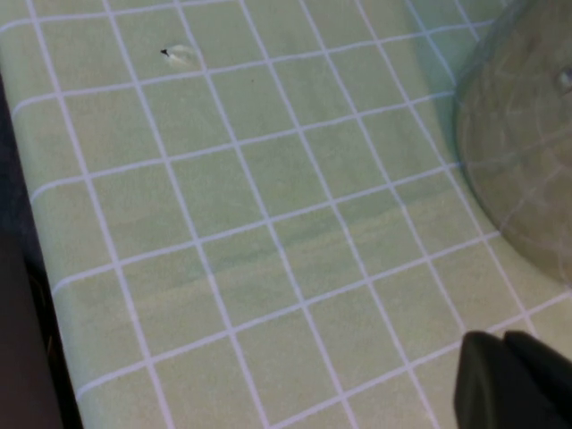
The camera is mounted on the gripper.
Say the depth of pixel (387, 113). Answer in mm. 334 mm from the camera.
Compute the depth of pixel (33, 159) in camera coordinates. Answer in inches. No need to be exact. 11 in.
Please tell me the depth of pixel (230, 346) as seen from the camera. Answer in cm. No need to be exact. Approximately 26 cm.
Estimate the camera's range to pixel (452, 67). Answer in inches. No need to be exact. I'd say 14 in.
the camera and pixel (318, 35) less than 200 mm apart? No.
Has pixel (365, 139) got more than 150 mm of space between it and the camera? Yes.
